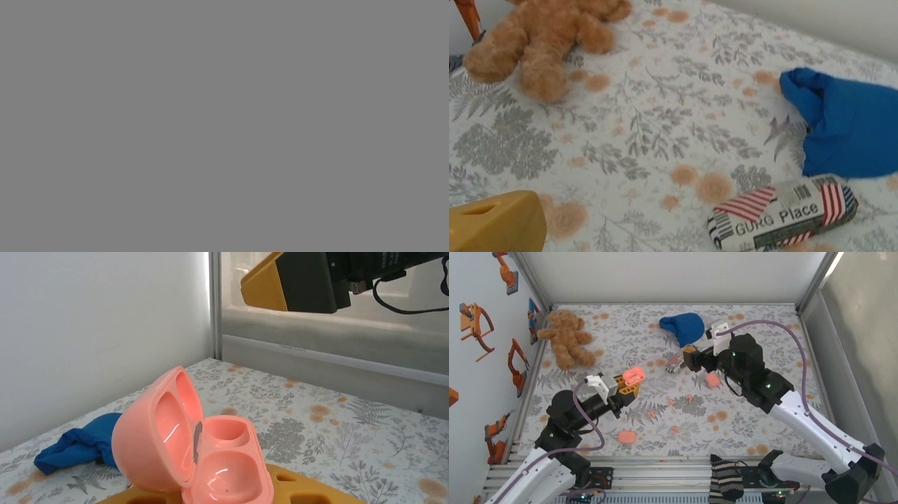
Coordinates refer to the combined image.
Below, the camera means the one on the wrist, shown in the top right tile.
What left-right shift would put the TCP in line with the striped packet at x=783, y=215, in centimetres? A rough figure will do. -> 6cm right.
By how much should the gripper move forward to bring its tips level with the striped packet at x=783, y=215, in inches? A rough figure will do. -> Approximately 8in.
